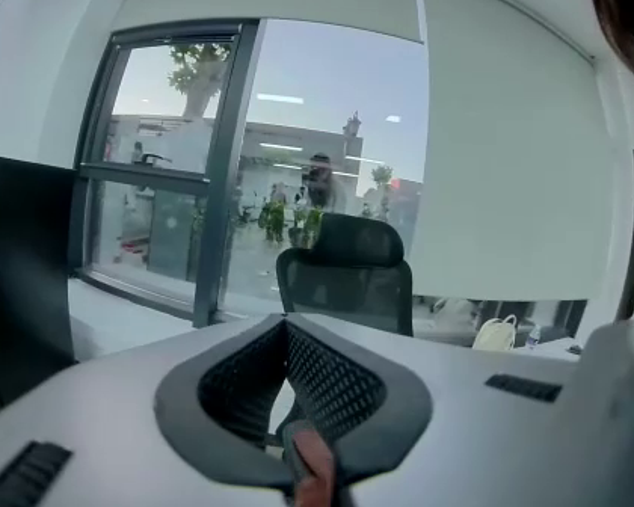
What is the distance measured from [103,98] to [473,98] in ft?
6.54

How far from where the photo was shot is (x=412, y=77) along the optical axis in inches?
32.70

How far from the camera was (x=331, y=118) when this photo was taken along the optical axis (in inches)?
34.70

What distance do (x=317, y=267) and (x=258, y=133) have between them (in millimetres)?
643

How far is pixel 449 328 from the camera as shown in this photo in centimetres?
141.2

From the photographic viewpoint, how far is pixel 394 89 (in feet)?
2.78

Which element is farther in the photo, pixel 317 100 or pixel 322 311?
pixel 317 100

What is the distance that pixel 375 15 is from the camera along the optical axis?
71.7 cm

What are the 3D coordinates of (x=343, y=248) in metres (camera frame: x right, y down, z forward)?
(0.086, -0.016, 0.749)

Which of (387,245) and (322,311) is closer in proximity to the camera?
(322,311)

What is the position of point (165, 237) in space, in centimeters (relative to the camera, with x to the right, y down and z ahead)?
(-76.6, -5.4, 100.6)

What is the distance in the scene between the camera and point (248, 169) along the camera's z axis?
924mm

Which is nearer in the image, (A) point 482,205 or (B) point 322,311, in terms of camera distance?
(B) point 322,311

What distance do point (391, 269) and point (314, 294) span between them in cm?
32.2

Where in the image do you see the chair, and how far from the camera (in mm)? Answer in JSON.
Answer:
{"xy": [344, 270], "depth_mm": 776}

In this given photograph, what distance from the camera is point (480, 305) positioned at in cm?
139.7

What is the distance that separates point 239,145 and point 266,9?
70.7 centimetres

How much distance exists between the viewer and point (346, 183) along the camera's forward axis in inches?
37.73
